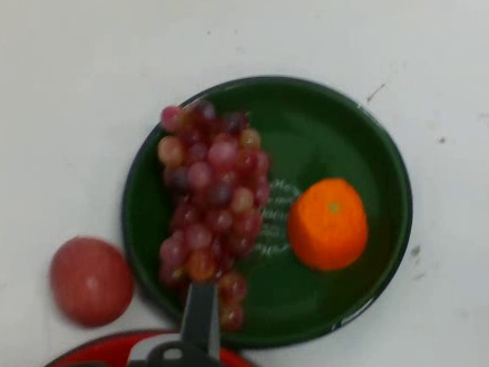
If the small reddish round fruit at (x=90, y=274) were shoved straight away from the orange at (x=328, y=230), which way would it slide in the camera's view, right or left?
left
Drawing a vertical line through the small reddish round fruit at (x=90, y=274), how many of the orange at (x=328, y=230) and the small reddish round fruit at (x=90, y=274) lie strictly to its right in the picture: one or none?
one
